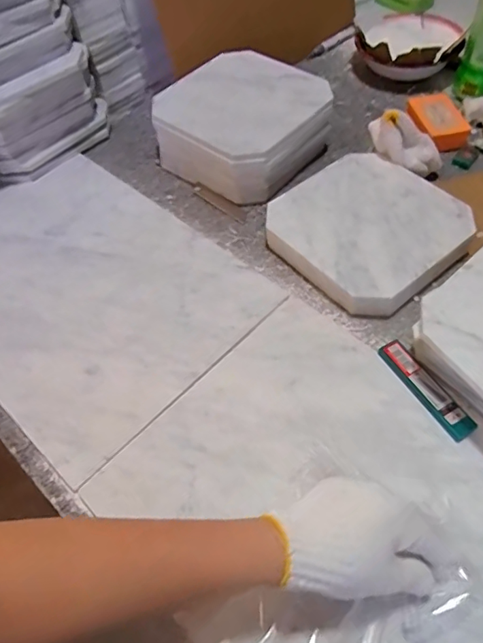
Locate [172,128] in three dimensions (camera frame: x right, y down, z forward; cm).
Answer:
(-9.0, -25.2, 65.0)

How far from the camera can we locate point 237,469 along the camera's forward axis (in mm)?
458

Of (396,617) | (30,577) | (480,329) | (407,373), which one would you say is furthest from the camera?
(407,373)

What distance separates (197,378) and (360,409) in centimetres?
16.7

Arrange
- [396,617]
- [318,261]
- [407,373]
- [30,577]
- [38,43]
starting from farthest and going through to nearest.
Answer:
[38,43], [318,261], [407,373], [396,617], [30,577]

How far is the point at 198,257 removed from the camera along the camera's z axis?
2.034 feet

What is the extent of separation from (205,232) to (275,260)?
4.14 inches

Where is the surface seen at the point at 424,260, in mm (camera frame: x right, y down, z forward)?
(202, -67, 552)

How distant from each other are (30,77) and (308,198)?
1.288 ft

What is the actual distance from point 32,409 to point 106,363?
0.279ft

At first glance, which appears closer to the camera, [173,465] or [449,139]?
[173,465]

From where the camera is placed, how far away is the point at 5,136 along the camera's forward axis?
0.665m

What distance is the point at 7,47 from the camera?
0.614m

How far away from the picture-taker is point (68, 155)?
74.6 cm

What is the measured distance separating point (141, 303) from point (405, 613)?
15.61 inches

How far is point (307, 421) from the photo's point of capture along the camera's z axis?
479mm

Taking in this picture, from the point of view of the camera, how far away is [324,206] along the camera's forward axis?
618mm

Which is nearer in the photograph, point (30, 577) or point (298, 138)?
point (30, 577)

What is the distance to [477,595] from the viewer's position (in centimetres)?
39.1

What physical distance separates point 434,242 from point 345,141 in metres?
0.272

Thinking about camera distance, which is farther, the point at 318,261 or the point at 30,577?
the point at 318,261

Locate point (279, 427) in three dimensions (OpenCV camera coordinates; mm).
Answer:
(36, 102, 479)

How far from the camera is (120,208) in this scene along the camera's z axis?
68.2 centimetres
